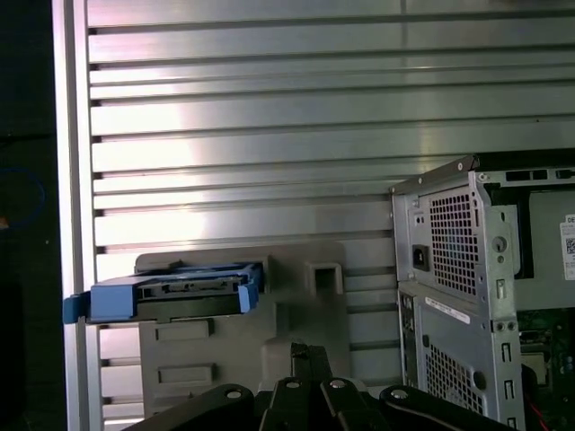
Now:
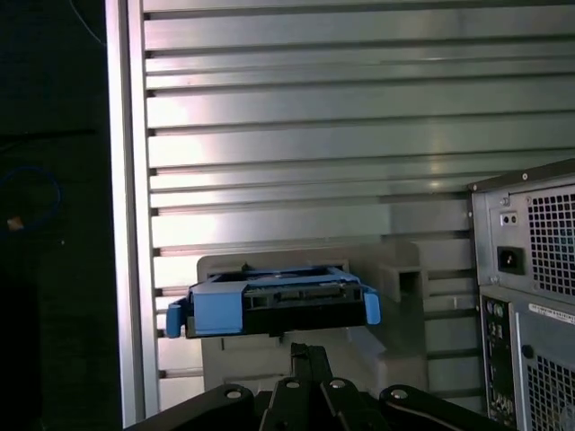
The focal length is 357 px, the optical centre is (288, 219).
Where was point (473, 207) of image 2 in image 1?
[393, 209]
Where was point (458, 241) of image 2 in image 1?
[383, 240]
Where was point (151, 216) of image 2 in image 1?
[94, 217]
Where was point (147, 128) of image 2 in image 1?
[92, 135]
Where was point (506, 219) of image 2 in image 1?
[418, 220]
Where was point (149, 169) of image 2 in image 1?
[93, 173]
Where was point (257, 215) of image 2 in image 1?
[192, 215]
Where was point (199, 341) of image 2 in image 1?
[137, 332]
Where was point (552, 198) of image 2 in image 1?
[443, 201]
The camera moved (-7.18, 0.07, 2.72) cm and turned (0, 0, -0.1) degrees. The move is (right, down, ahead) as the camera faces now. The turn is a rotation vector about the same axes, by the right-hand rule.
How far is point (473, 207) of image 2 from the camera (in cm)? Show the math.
In image 1: (393, 209)
Lens distortion: small
Corrected for the turn = (393, 209) rotated by (0, 0, 0.1) degrees = (393, 209)
Disparity in x = 393 - 473 = -80 px
Pixels from centre = 393 - 288 = 105 px
Depth = (focal length × move right - pixels from centre × move ahead) / disparity = (357 × (-7.18) - 105 × 2.72) / (-80) = (-2563.26 - 285.6) / (-80) = -2848.86 / (-80) = 35.6 cm
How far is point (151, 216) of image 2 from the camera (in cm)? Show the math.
In image 1: (94, 217)
Lens distortion: small
Corrected for the turn = (94, 217) rotated by (0, 0, 0.1) degrees = (94, 217)
Disparity in x = 94 - 151 = -57 px
Pixels from centre = 94 - 288 = -194 px
Depth = (focal length × move right - pixels from centre × move ahead) / disparity = (357 × (-7.18) - (-194) × 2.72) / (-57) = (-2563.26 - (-527.68)) / (-57) = -2035.58 / (-57) = 35.7 cm
